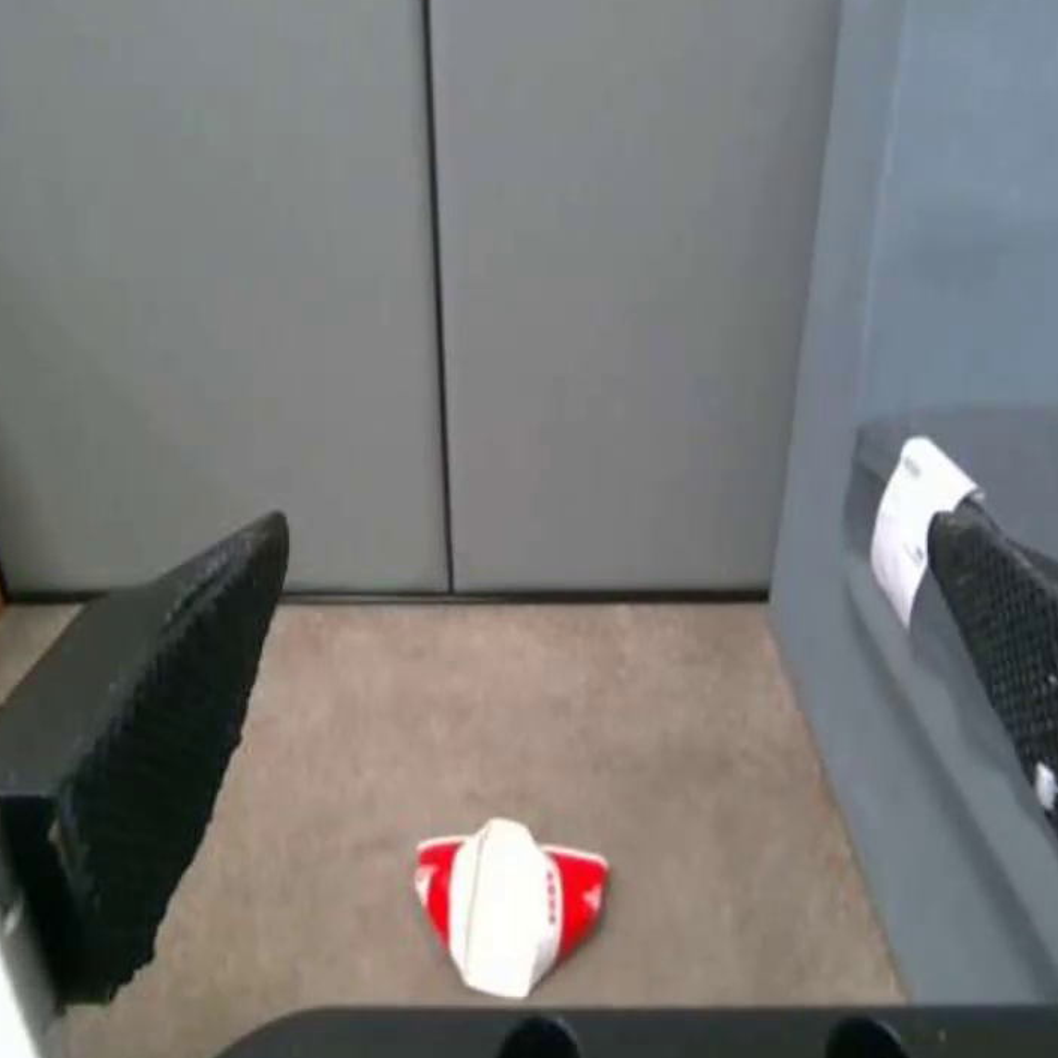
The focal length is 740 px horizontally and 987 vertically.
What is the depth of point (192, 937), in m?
0.603
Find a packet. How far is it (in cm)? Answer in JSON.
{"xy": [508, 905], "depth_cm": 58.4}
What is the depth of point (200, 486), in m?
0.899
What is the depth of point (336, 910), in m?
0.627
